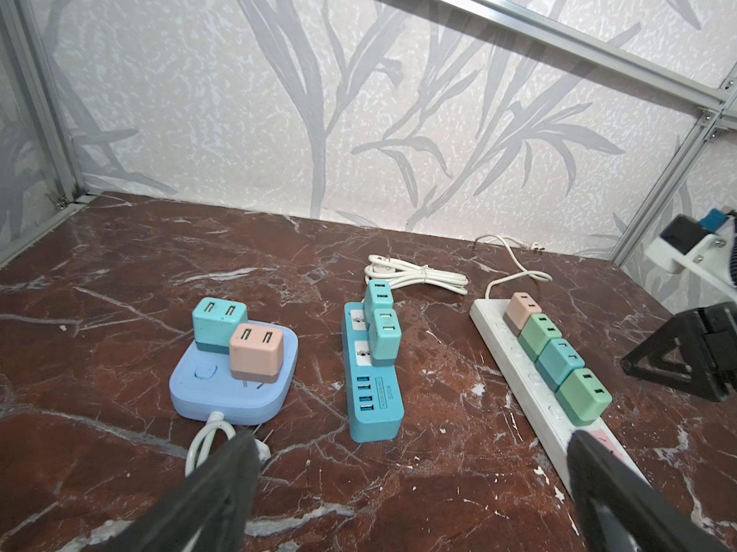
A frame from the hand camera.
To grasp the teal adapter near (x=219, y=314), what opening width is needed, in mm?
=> about 39 mm
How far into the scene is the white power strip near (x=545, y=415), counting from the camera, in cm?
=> about 35.4 cm
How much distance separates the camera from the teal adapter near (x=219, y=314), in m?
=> about 0.289 m
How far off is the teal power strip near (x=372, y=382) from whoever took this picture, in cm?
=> about 32.8 cm
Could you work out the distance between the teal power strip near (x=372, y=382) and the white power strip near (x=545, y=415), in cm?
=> about 19.9 cm
